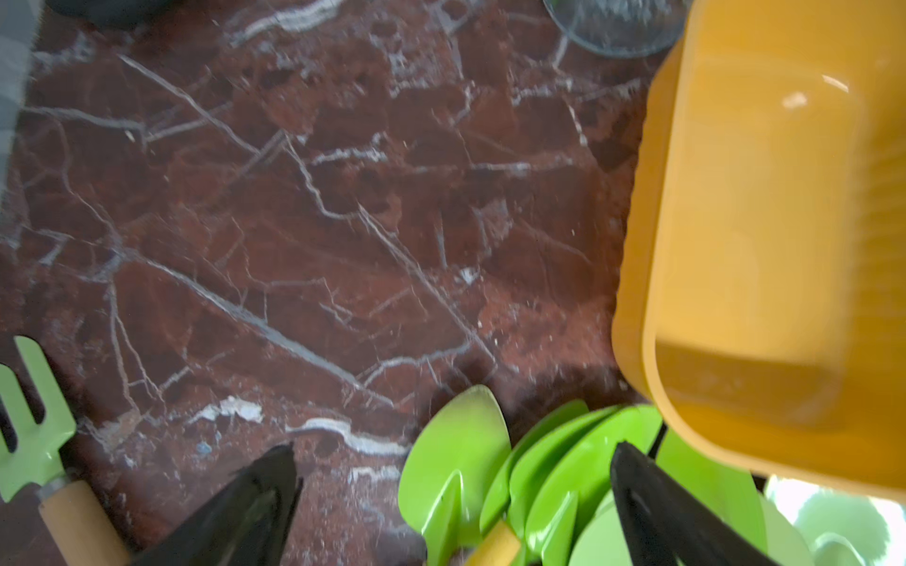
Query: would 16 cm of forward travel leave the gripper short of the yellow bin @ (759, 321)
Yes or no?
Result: no
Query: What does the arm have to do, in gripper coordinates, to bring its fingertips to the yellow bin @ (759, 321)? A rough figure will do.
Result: right by 20 cm, down by 3 cm, forward by 11 cm
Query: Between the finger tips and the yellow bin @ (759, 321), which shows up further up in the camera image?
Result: the yellow bin @ (759, 321)
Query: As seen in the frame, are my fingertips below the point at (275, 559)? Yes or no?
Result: no
